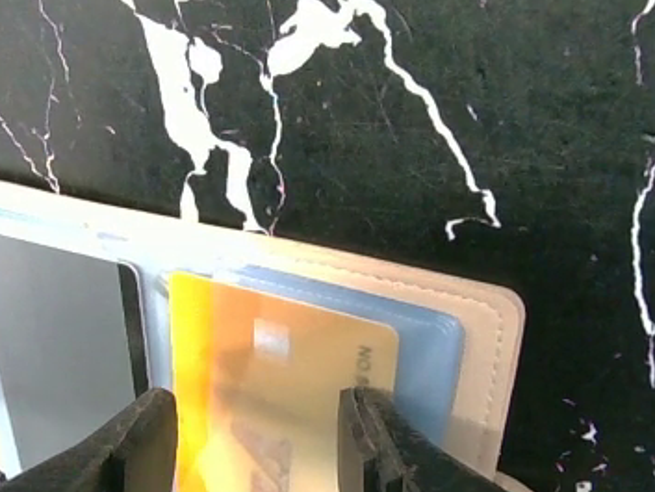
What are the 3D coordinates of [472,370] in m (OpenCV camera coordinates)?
(0.027, 0.024, 0.139)

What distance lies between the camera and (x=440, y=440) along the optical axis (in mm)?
144

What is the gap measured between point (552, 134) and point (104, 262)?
102 mm

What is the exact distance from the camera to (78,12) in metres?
0.155

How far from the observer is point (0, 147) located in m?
0.180

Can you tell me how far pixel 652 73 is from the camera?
11.2 centimetres

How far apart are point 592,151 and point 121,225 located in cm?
10.1

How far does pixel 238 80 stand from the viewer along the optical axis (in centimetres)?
14.4

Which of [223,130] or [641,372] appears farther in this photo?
[223,130]

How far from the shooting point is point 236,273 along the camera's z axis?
15.4 cm

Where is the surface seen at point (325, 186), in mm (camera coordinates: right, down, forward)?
(-1, -11, 143)

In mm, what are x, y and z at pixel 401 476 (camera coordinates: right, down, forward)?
(10, 30, 92)

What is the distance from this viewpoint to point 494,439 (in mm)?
141

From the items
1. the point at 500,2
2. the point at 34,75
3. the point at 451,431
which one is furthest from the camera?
the point at 34,75

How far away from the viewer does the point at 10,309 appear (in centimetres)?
18.8

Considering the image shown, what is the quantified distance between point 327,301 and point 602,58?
65 mm

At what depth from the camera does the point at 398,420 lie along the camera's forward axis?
0.119 meters

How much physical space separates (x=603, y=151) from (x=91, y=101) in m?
0.106

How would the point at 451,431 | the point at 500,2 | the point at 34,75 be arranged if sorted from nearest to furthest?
the point at 500,2 < the point at 451,431 < the point at 34,75

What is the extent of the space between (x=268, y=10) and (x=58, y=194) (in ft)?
0.245

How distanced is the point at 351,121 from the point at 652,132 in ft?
0.164

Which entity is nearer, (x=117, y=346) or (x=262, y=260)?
(x=262, y=260)

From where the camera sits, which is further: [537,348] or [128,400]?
[128,400]
